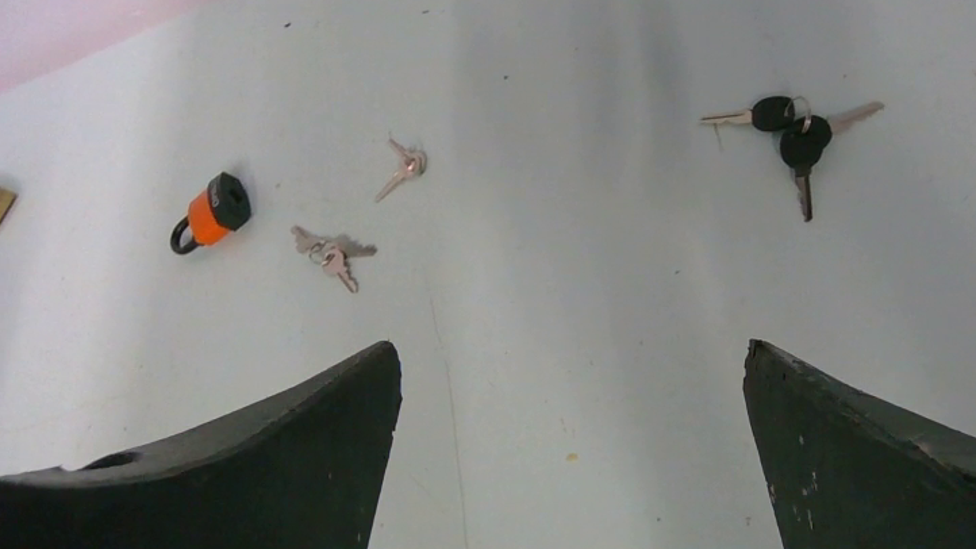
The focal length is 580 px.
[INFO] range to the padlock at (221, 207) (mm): 435
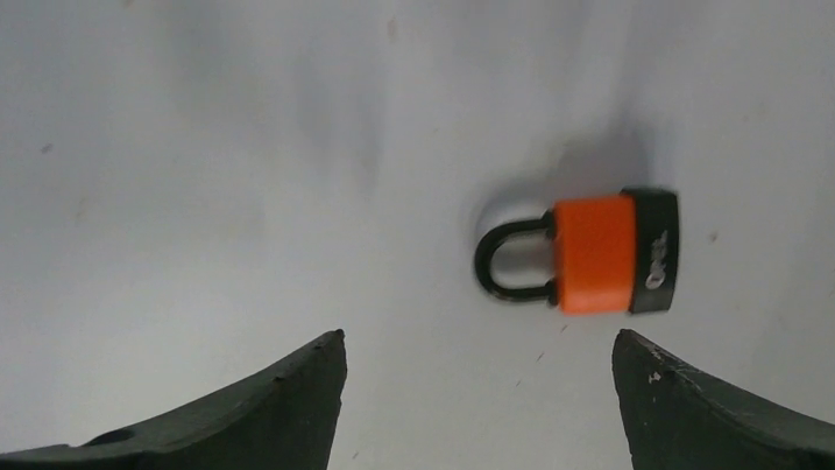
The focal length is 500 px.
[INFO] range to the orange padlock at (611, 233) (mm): 171
